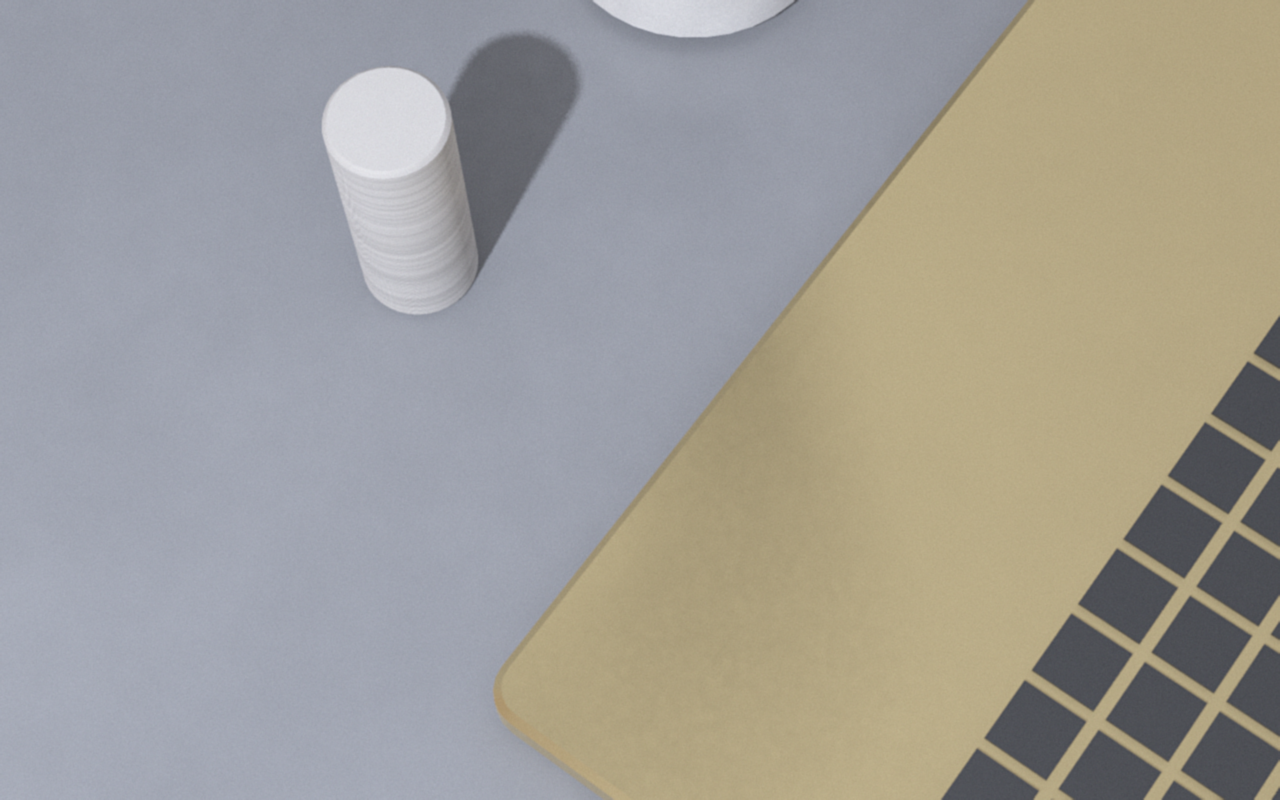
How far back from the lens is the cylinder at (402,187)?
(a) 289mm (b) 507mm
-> b
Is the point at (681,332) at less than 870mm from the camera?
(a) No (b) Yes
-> b
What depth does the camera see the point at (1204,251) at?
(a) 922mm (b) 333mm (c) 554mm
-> c
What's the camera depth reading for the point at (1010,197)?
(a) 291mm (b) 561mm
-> b
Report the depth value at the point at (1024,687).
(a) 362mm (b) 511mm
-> b
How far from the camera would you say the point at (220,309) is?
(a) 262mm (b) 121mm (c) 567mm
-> c
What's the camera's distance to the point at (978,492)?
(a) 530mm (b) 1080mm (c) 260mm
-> a
